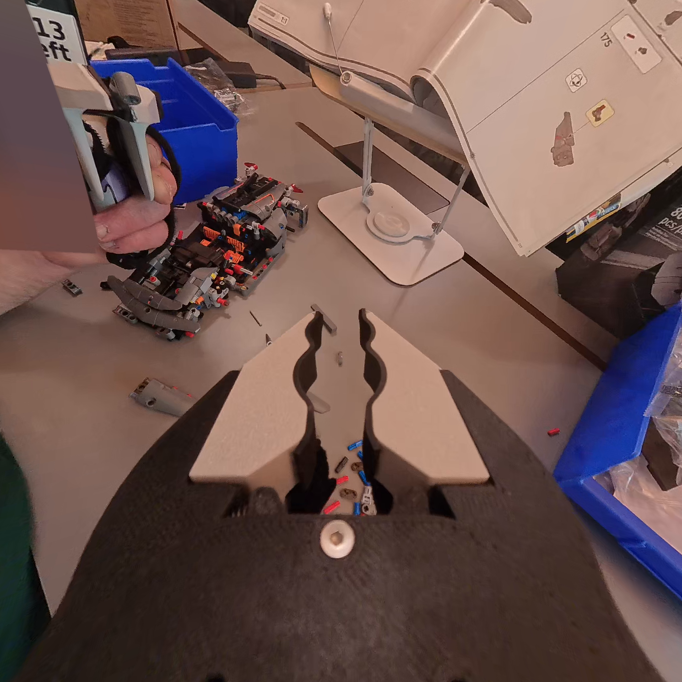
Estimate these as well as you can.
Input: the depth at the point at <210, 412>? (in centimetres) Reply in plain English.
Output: Somewhere near 7.8cm.
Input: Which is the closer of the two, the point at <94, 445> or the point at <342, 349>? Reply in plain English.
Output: The point at <94, 445> is closer to the camera.
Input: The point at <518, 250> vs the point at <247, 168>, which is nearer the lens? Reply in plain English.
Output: The point at <518, 250>, by the look of it.
